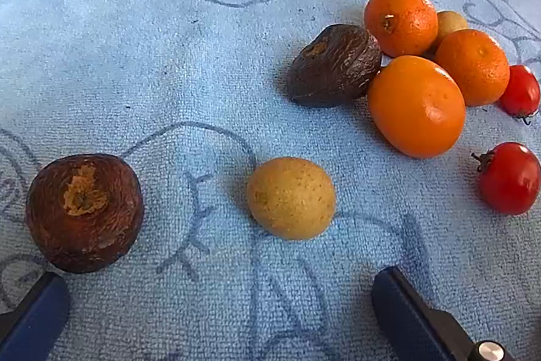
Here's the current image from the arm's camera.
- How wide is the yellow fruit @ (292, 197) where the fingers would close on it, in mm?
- Maybe 28 mm.
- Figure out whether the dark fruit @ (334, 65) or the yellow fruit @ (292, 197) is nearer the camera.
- The yellow fruit is the nearer one.
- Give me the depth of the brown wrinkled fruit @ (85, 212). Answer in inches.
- It's roughly 4.1 in from the lens.
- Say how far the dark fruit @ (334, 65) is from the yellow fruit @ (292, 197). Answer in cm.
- They're about 5.9 cm apart.
